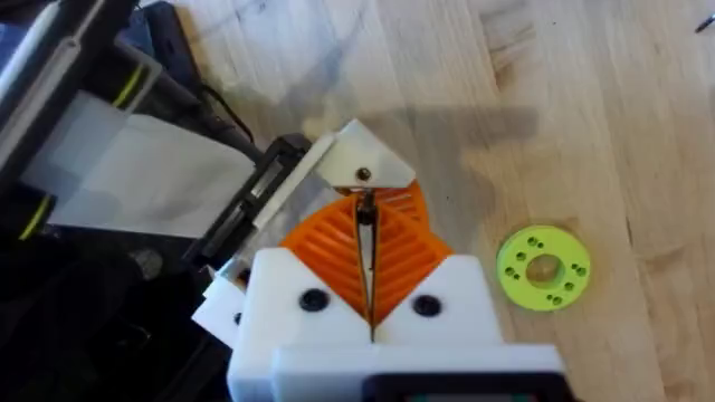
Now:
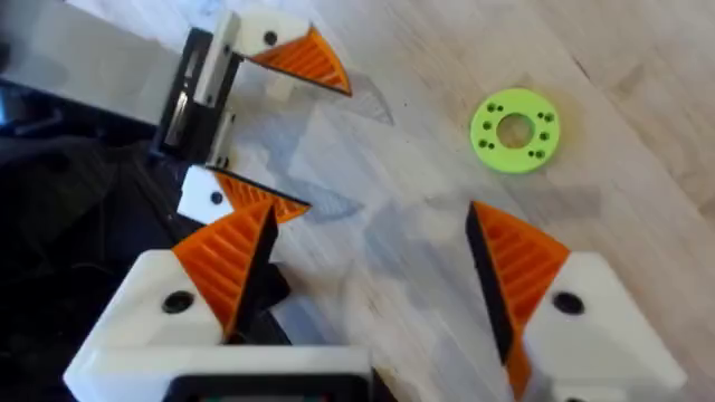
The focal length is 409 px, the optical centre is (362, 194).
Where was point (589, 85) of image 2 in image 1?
[628, 248]
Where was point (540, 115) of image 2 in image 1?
[573, 266]
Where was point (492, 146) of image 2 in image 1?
[516, 277]
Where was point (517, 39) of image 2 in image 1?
[584, 178]
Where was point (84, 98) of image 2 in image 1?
[125, 231]
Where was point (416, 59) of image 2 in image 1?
[476, 156]
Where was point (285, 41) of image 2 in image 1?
[381, 185]
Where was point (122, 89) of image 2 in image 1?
[172, 212]
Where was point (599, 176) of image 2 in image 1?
[597, 331]
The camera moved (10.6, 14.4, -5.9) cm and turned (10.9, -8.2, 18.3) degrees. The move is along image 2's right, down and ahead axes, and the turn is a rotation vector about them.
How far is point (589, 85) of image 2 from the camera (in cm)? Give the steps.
Match in image 1: (628, 248)
Lens distortion: small
Without the rotation = (628, 248) rotated by (-10.9, 8.2, -18.3) degrees = (746, 229)
Shift in x = 746 − 589 = 157 px
Pixels from centre = 746 − 362 = 384 px
Depth = (focal length × move right − pixels from centre × move ahead) / shift = (409 × 10.6 − 384 × (-5.9)) / 157 = (4335.4 − (-2265.6)) / 157 = 6601 / 157 = 42.0 cm
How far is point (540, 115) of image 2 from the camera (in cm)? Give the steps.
Match in image 1: (573, 266)
Lens distortion: small
Without the rotation = (573, 266) rotated by (-10.9, 8.2, -18.3) degrees = (691, 268)
Shift in y = 268 − 115 = 153 px
Pixels from centre = 268 − 194 = 74 px
Depth = (focal length × move down − pixels from centre × move ahead) / shift = (409 × 14.4 − 74 × (-5.9)) / 153 = (5889.6 − (-436.6)) / 153 = 6326.2 / 153 = 41.3 cm
